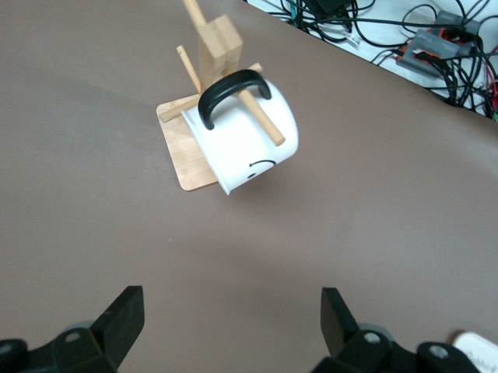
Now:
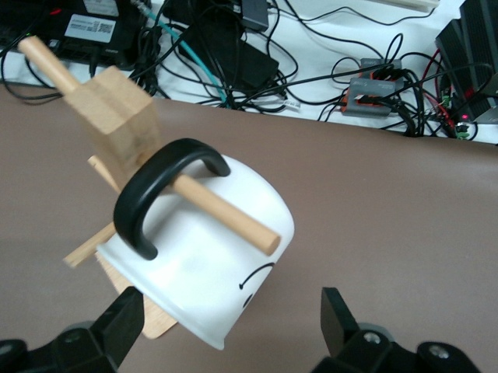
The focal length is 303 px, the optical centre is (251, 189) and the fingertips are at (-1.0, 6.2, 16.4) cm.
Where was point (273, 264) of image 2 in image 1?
[274, 162]
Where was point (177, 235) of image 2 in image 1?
[229, 120]
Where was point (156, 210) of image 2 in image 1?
[223, 104]
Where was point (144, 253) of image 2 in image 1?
[207, 125]
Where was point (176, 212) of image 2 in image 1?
[233, 107]
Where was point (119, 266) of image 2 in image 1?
[192, 127]
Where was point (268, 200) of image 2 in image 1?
[287, 119]
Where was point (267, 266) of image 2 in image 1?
[270, 161]
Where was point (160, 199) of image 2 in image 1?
[228, 98]
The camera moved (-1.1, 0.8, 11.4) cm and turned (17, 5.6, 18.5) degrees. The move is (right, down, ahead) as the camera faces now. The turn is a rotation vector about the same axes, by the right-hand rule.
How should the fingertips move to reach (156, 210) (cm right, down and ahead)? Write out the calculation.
In image 1: (223, 104)
Lens distortion: small
Without the rotation = (223, 104) rotated by (-17, -5.6, -18.5) degrees = (183, 212)
Disparity in x = 183 - 156 = 27 px
Pixels from centre = 183 - 251 = -68 px
Depth = (focal length * move right - pixels from centre * move ahead) / disparity = (303 * (-1.1) - (-68) * 11.4) / 27 = (-333.3 - (-775.2)) / 27 = 441.9 / 27 = 16.4 cm
Right of the camera = (x - centre x) * depth / focal length = (156 - 251) * 16.4 / 303 = -5.1 cm
Down from the camera = (y - centre y) * depth / focal length = (210 - 189) * 16.4 / 303 = 1.1 cm
From the fingertips = (right, down, depth) - fingertips = (-5.1, 1.1, 16.4) - (-1.0, 6.2, 16.4) = (-4.1, -5.1, 0.0) cm
If I closed now, would that point be between the fingertips? no
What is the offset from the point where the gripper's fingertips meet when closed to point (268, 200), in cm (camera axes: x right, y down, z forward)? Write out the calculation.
In image 1: (287, 119)
Lens distortion: small, but there's too little parallax to triangulate reliably
Estimated depth: about 17.6 cm
Right of the camera = (x - centre x) * depth / focal length = (268 - 251) * 17.6 / 303 = 1.0 cm
Down from the camera = (y - centre y) * depth / focal length = (200 - 189) * 17.6 / 303 = 0.6 cm
From the fingertips = (right, down, depth) - fingertips = (1.0, 0.6, 17.6) - (-1.0, 6.2, 16.4) = (2.0, -5.6, 1.2) cm
If I closed now, would that point be between the fingertips? no
